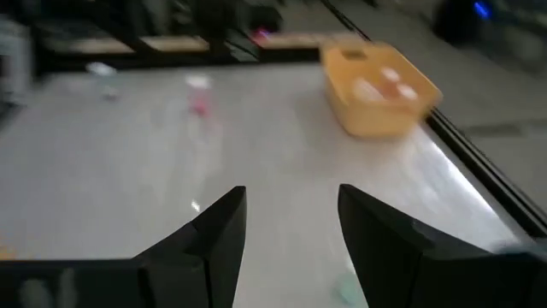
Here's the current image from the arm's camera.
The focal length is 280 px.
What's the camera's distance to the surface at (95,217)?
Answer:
Roughly 33.0cm.
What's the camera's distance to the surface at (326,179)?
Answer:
About 38.6cm from the camera.
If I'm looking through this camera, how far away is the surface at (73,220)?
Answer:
32.6cm.
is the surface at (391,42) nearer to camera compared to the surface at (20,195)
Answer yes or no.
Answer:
No.
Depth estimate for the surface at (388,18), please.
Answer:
345.1cm.
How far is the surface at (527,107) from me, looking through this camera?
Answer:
It's about 202.9cm away.
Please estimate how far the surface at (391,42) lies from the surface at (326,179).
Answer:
Looks like 300.2cm.
